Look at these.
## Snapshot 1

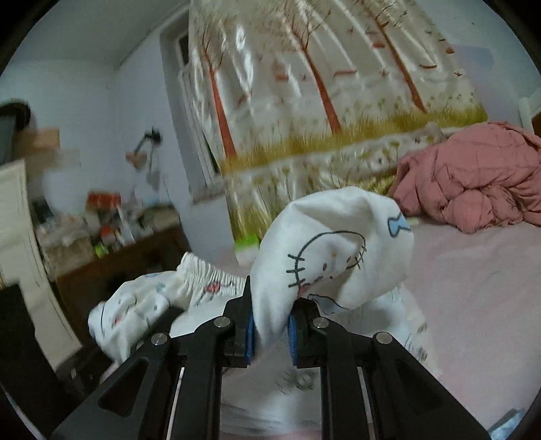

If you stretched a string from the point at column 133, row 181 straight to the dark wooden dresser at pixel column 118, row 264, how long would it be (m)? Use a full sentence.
From the point at column 133, row 181 to the dark wooden dresser at pixel column 118, row 264 it is 0.884 m.
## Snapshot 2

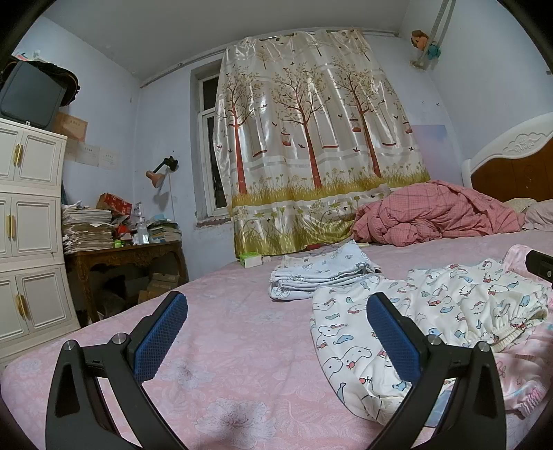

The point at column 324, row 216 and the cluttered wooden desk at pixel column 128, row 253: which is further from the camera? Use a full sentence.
Of the point at column 324, row 216 and the cluttered wooden desk at pixel column 128, row 253, the one sitting further away is the point at column 324, row 216.
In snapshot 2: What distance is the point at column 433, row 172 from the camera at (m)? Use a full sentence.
The depth at the point at column 433, row 172 is 1.239 m.
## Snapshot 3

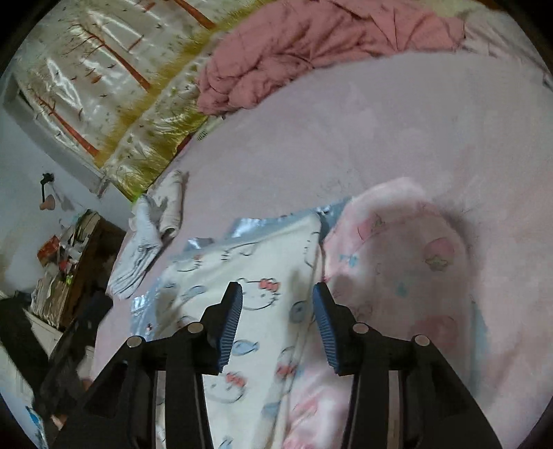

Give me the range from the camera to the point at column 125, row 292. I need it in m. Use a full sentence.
The point at column 125, row 292 has a depth from the camera of 0.463 m.
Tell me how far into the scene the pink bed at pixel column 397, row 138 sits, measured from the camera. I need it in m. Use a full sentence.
Along the camera's viewing axis, the pink bed at pixel column 397, row 138 is 0.198 m out.
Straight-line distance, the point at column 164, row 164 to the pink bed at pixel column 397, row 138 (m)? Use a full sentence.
The straight-line distance between the point at column 164, row 164 and the pink bed at pixel column 397, row 138 is 1.132 m.
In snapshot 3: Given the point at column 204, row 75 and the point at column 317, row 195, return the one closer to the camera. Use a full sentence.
When the point at column 204, row 75 and the point at column 317, row 195 are compared by distance to the camera, the closer is the point at column 317, row 195.
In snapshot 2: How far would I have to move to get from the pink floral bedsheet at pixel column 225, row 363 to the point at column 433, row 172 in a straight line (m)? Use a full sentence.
The distance of the pink floral bedsheet at pixel column 225, row 363 from the point at column 433, row 172 is about 1.734 m.
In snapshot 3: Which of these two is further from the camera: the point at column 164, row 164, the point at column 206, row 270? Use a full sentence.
Checking the point at column 164, row 164 against the point at column 206, row 270, the farther from the camera turns out to be the point at column 164, row 164.
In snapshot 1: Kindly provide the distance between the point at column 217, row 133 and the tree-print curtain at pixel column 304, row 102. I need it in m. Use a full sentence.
The straight-line distance between the point at column 217, row 133 and the tree-print curtain at pixel column 304, row 102 is 0.442 m.
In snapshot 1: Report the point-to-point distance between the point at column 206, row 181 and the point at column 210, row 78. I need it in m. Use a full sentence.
The segment joining the point at column 206, row 181 and the point at column 210, row 78 has a length of 0.694 m.
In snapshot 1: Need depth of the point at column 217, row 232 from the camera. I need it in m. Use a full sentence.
The z-distance from the camera to the point at column 217, row 232 is 1.222 m.
